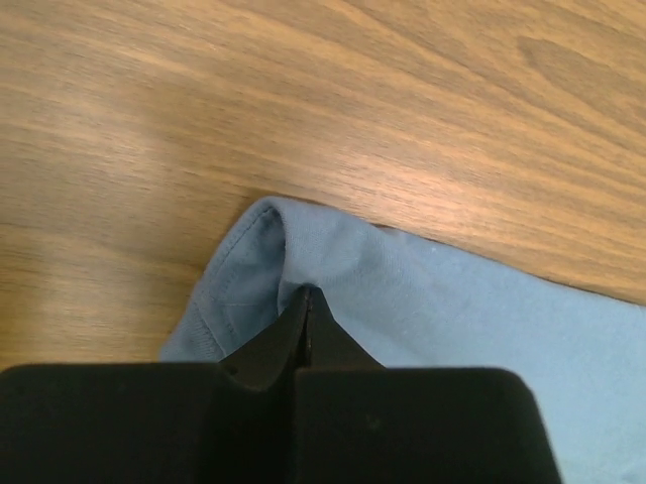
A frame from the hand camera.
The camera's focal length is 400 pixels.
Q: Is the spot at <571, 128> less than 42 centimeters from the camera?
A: yes
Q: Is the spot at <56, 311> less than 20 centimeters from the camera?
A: yes
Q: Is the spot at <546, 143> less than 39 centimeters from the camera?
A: yes
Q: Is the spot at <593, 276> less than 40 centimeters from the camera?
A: yes
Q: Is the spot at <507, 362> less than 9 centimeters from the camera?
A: no
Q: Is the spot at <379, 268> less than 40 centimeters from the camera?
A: yes
